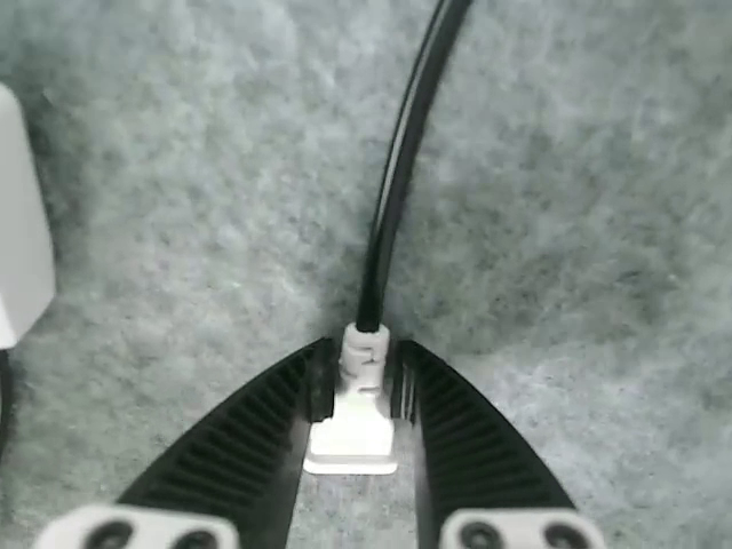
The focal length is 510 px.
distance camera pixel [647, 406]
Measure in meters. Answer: It's roughly 0.128 m from the lens.
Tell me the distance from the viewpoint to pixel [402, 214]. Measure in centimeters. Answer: I'd say 10.1 cm.
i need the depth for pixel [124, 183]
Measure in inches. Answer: I'd say 3.9 in.
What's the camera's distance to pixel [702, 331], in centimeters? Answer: Estimated at 11.5 cm.
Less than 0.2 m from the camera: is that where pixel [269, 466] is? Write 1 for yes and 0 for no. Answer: 1
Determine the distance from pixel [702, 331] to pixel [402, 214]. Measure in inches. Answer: About 2.9 in apart.
